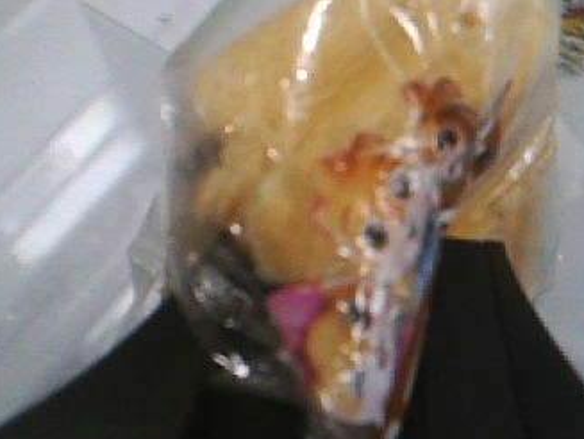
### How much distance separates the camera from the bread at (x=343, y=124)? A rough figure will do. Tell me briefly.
Roughly 0.10 metres from the viewpoint.

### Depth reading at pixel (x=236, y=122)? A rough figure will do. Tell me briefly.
Roughly 0.11 metres from the viewpoint.

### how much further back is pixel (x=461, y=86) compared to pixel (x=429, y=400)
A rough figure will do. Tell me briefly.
By about 0.03 metres.

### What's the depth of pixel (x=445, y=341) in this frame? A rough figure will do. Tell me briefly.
Close to 0.10 metres.

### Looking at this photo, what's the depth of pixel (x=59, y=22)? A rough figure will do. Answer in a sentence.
The camera is 0.58 metres from pixel (x=59, y=22).

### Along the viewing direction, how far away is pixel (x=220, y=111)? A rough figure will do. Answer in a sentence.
The depth is 0.11 metres.

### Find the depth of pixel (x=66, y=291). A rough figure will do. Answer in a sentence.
It's 0.50 metres away.

